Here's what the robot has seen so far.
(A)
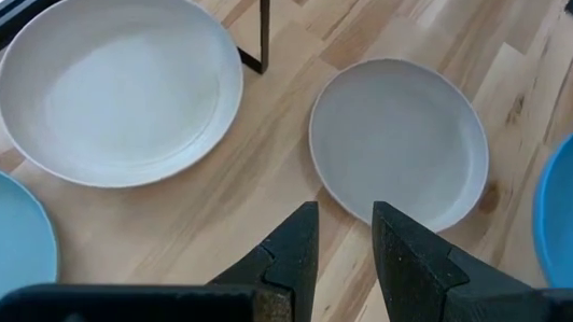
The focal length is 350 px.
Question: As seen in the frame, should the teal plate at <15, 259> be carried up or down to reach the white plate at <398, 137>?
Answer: up

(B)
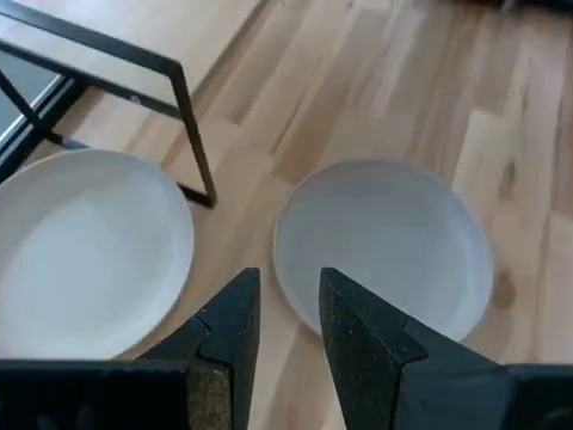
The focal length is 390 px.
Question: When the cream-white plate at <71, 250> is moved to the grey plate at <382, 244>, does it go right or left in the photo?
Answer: right

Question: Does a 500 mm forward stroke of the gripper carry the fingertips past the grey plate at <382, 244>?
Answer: Yes

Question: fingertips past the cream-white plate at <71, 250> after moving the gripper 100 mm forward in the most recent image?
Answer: No

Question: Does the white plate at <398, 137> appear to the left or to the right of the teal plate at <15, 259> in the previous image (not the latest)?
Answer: right

